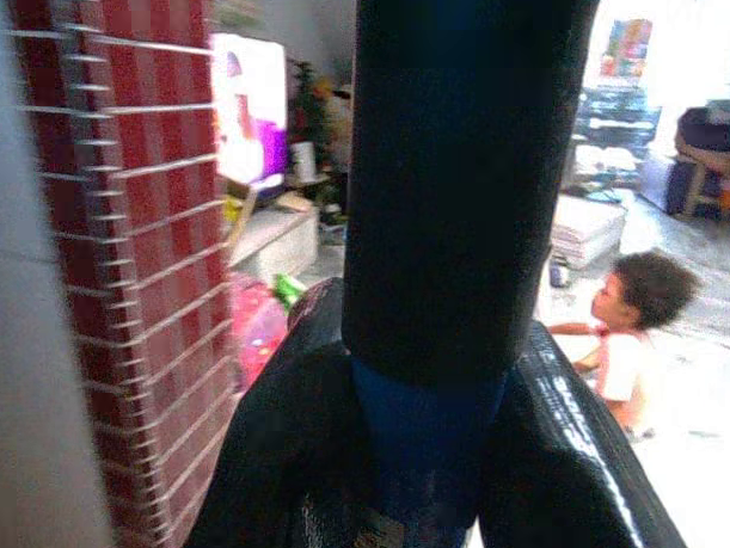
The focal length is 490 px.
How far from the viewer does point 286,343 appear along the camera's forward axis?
6.8cm

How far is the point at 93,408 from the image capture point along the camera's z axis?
1.546ft

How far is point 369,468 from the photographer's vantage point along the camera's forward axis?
2.61 inches

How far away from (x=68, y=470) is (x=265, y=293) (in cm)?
43.0

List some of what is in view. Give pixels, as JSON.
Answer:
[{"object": "handle", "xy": [456, 172]}]

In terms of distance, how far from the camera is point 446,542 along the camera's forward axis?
71 millimetres

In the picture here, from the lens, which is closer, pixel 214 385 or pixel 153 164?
pixel 153 164

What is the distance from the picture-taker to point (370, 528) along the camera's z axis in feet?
0.233

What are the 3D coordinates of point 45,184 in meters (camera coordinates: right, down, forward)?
(-0.256, -0.072, 0.385)

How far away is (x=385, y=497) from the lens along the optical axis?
68 mm

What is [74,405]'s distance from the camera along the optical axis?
48.6 cm

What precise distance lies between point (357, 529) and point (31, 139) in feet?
1.387

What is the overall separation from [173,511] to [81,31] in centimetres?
47.4

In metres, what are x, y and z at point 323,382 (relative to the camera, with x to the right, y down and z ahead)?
(-0.005, 0.013, 0.060)

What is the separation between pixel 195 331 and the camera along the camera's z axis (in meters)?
0.515

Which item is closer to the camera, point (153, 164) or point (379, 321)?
point (379, 321)

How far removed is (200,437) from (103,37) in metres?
0.419
